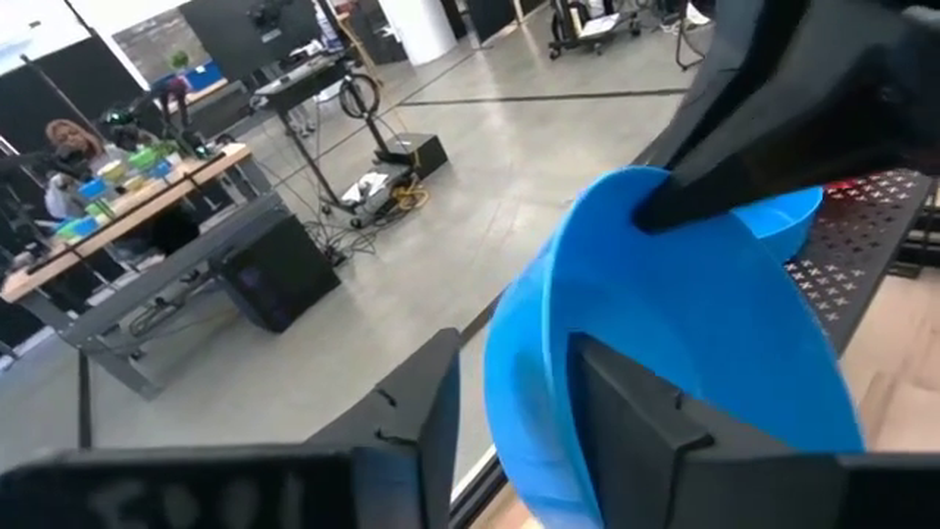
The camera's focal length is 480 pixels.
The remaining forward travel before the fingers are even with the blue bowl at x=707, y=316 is 58 millimeters.
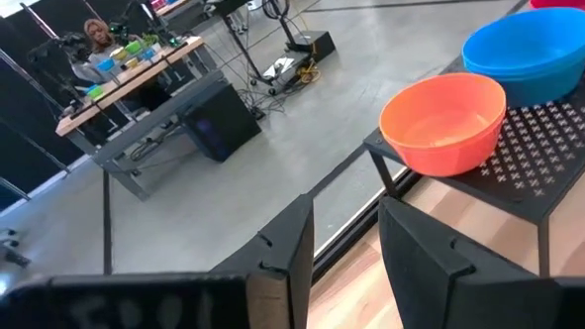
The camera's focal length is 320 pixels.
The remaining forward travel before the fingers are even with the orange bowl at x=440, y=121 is 257 millimeters.
